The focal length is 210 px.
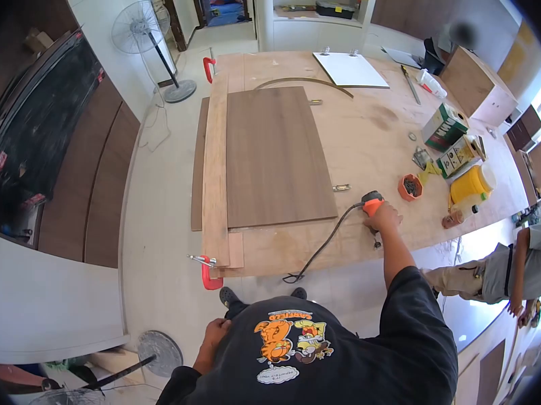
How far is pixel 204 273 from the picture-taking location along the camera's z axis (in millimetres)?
495

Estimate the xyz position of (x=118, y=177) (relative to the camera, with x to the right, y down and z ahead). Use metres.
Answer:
(-1.221, -0.209, 1.342)

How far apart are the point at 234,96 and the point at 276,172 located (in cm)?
43.5

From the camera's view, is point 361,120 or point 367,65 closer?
point 361,120

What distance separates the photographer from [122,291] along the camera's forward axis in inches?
51.04

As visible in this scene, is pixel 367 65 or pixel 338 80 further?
pixel 367 65

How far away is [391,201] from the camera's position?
68.9cm

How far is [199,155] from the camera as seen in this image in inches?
28.37

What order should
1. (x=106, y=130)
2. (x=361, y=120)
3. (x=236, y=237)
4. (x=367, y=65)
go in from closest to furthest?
(x=236, y=237) → (x=361, y=120) → (x=367, y=65) → (x=106, y=130)

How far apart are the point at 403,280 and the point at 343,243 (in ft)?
1.040

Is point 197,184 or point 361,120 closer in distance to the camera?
point 197,184

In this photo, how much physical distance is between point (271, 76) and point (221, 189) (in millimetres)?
660

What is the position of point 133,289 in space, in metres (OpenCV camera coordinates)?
(-1.101, 0.702, 1.298)

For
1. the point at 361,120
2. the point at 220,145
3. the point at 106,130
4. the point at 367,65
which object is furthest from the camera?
the point at 106,130

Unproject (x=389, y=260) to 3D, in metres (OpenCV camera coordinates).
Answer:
(0.285, 0.137, 0.425)

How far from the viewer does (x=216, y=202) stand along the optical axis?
25.80 inches

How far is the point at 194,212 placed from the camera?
0.651 m

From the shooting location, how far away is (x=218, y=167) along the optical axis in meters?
0.695

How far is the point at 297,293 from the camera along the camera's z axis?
4.125 feet

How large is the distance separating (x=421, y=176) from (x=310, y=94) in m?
0.616

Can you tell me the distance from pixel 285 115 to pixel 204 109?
0.354 meters

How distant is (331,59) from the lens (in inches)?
39.24

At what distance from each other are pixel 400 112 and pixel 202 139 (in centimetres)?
97.7
